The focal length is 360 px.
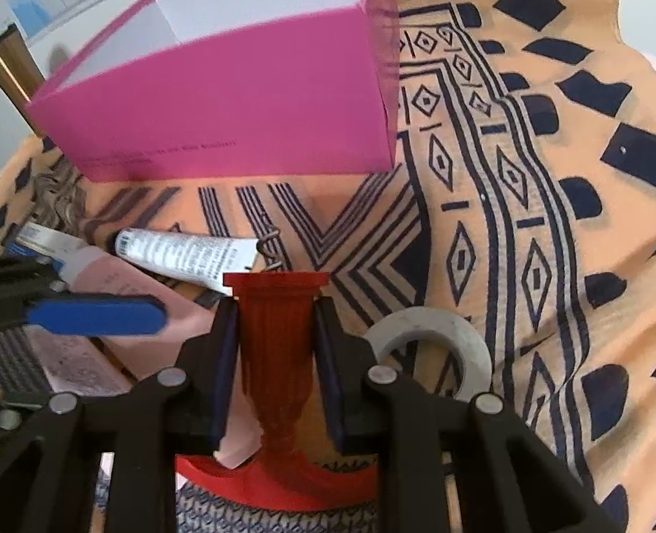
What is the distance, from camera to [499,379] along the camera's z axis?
13.0 cm

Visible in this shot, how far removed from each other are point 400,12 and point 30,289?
1.313ft

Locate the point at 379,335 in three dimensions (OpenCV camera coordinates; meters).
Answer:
(0.022, 0.029, 0.150)

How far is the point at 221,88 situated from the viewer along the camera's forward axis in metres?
0.17

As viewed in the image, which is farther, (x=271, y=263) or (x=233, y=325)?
(x=271, y=263)

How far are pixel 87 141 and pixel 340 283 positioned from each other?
0.756 feet

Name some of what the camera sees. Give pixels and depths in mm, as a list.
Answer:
- open pink box [230,108]: 184 mm
- patterned orange cloth [582,201]: 165 mm

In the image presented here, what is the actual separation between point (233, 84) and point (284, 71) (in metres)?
0.03

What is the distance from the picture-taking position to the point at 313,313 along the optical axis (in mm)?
112

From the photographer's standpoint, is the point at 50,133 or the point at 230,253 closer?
the point at 230,253

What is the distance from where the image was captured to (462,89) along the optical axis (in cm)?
23.3

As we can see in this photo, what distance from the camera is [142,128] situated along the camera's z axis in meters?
0.21

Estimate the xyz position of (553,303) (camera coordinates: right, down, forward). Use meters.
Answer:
(0.105, 0.020, 0.144)

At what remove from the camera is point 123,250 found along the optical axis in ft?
0.65

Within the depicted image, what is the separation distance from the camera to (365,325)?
6.42 inches

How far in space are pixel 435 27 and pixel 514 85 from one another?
0.13 meters

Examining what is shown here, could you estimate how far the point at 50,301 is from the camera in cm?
11.0

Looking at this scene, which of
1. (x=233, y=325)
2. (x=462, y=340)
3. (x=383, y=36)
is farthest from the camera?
(x=383, y=36)
